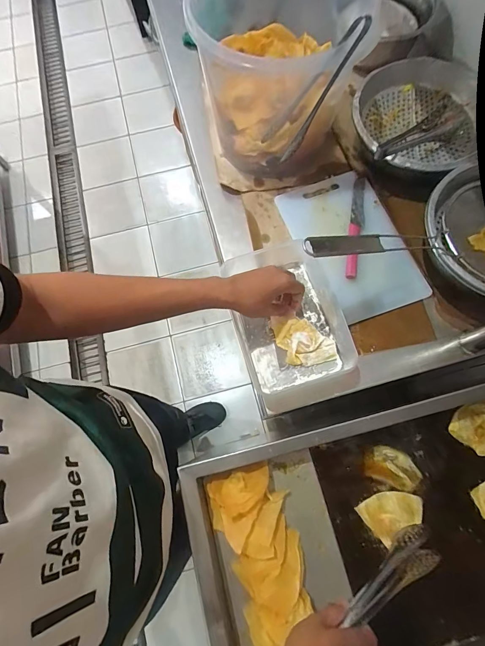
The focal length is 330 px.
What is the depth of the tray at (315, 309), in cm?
56.4
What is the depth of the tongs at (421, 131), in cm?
63.4
